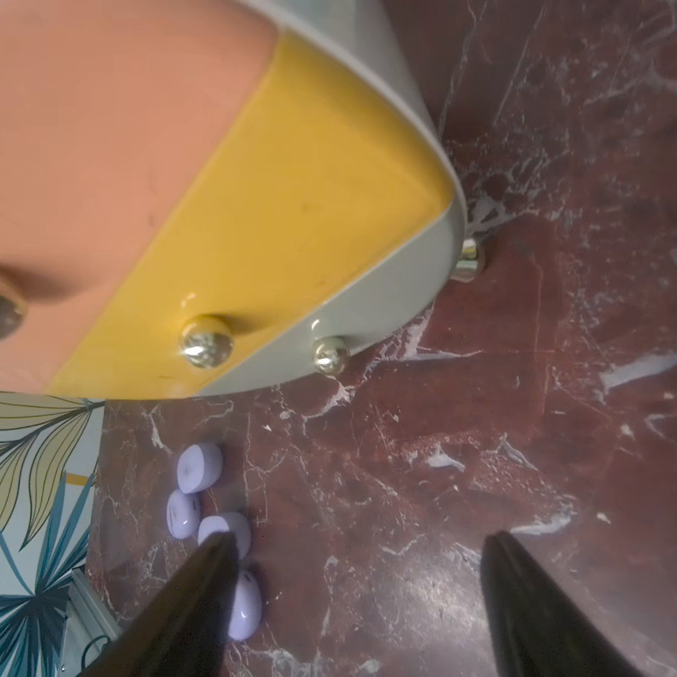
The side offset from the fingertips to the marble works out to 13.1 cm right.
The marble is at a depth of 17.6 cm.
